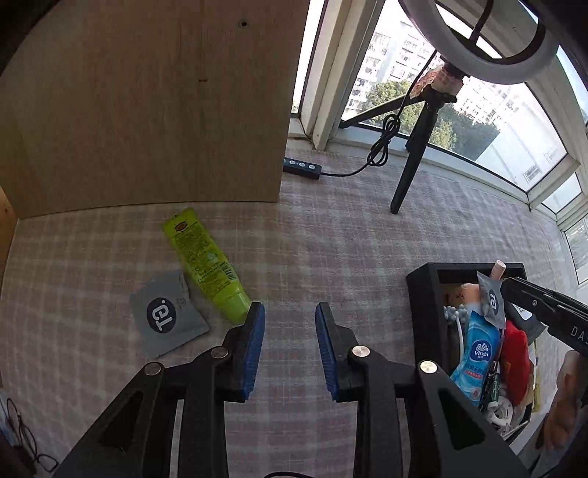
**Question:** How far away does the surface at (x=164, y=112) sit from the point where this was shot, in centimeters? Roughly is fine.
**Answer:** Looks like 16 cm.

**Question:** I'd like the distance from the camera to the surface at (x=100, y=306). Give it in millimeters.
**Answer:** Looks like 186 mm.

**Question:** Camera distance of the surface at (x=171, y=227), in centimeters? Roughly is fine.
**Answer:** Its depth is about 23 cm.

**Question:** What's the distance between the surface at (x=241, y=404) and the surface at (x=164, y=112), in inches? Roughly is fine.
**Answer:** Just about 11 in.

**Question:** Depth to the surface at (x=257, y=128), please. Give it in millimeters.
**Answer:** The camera is 192 mm from the surface at (x=257, y=128).

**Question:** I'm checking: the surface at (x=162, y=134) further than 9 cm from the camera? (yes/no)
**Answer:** yes

